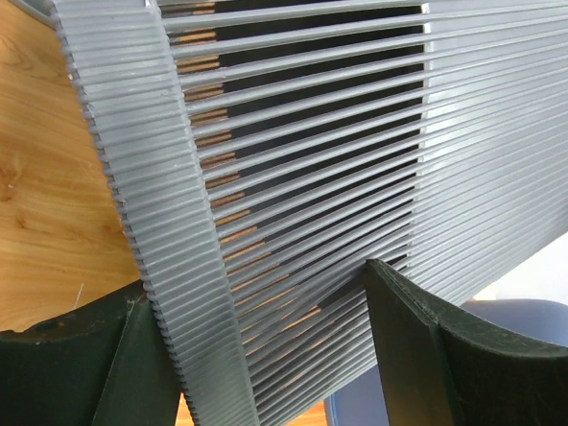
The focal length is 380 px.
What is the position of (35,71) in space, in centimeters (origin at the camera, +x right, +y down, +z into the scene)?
(-19.3, -11.0, 28.9)

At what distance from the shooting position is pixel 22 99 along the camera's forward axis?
0.910ft

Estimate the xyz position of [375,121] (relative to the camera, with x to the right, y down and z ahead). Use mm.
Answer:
(28, -28, 116)

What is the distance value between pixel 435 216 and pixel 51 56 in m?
0.317

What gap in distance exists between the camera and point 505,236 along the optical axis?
0.609ft

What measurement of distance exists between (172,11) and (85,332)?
0.067m

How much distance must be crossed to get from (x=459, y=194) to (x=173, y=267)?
117 millimetres

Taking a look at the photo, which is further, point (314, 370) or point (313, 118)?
point (314, 370)

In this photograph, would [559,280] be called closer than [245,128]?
No

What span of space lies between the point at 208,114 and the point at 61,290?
9.50 inches

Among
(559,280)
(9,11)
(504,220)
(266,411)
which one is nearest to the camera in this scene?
(266,411)

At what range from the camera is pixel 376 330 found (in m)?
0.128

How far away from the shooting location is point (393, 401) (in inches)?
4.17

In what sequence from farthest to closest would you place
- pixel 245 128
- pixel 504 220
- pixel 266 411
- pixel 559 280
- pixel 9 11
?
pixel 559 280 → pixel 9 11 → pixel 504 220 → pixel 266 411 → pixel 245 128

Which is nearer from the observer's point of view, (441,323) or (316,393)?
(441,323)

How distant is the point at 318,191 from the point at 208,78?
0.046 m

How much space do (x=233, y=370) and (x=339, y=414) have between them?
38.7cm

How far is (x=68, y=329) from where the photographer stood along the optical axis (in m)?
0.071

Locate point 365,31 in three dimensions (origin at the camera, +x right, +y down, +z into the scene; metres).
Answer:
(0.023, -0.052, 0.107)

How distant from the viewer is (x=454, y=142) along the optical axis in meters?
0.139

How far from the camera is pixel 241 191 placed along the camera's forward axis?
102 mm

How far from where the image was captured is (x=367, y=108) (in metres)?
0.114

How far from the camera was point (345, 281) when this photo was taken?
135mm
